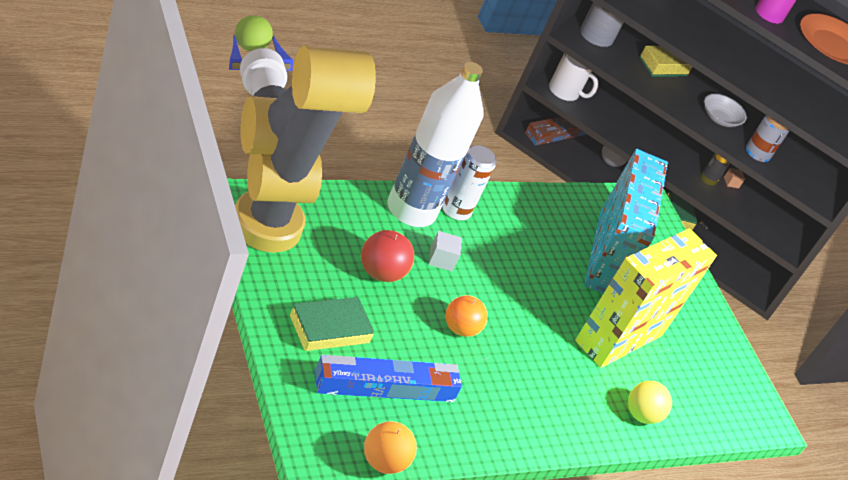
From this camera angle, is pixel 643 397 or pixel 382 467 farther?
pixel 643 397

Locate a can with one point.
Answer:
(469, 182)

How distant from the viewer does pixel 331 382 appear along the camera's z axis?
1.950 metres

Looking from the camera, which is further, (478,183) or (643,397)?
(478,183)

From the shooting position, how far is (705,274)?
242.9 cm

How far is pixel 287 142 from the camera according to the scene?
1.975 meters

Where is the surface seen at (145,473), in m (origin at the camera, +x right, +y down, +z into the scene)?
(-0.358, 0.300, 1.750)

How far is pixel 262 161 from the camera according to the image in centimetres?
202.8

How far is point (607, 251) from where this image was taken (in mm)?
2246

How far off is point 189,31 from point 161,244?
1859 millimetres

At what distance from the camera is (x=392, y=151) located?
132.09 inches

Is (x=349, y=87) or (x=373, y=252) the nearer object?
(x=349, y=87)

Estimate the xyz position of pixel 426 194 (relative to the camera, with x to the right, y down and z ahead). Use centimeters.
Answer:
(0.4, -7.4, 222.4)

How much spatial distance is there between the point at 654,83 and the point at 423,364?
1.515 m

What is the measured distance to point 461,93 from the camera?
210.5 centimetres

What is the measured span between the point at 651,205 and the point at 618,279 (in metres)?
0.216

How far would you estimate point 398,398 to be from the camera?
6.578 ft

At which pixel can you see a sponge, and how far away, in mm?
(331,323), 2029 mm

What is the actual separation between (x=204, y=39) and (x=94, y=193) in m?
1.470
